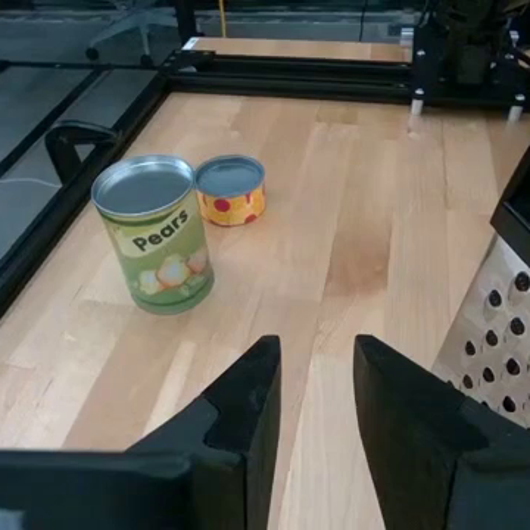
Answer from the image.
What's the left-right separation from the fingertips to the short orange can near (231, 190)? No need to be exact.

left: 4 centimeters

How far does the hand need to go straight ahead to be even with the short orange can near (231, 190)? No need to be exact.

~31 centimeters

